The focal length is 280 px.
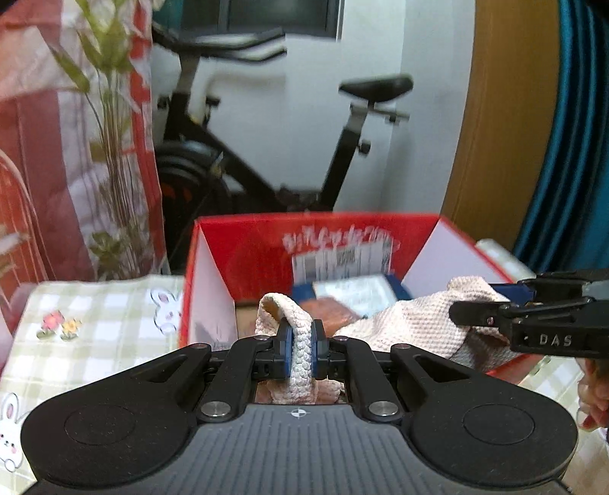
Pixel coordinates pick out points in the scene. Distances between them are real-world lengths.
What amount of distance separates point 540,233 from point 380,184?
0.763 m

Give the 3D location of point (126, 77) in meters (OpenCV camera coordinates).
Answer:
(-0.437, -0.453, 0.511)

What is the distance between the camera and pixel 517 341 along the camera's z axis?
0.127 metres

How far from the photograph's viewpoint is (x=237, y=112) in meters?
1.061

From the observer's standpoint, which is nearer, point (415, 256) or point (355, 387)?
point (355, 387)

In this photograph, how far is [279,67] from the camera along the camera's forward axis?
97.2 cm

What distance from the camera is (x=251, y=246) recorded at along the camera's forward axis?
0.310m

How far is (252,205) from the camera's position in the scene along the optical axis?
1.008m

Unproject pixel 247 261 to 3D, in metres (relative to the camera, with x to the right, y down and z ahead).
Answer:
(-0.058, 0.005, 0.318)

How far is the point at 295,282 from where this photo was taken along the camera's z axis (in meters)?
0.345

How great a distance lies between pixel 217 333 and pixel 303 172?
1.086m

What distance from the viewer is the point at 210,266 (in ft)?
0.931

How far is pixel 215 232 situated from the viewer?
291 mm

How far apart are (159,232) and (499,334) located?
933 mm

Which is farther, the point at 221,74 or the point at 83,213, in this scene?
the point at 221,74

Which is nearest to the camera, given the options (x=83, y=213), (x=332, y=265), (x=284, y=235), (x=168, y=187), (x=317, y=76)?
(x=284, y=235)

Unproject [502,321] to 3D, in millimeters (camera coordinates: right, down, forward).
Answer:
(133, 42, 147)

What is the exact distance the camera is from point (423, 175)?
0.896 meters

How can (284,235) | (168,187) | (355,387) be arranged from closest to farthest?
(355,387), (284,235), (168,187)

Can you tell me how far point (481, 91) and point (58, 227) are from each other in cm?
97.8

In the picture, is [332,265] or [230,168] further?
[230,168]

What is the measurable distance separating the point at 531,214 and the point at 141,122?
1.188 meters

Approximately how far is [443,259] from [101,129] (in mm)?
710
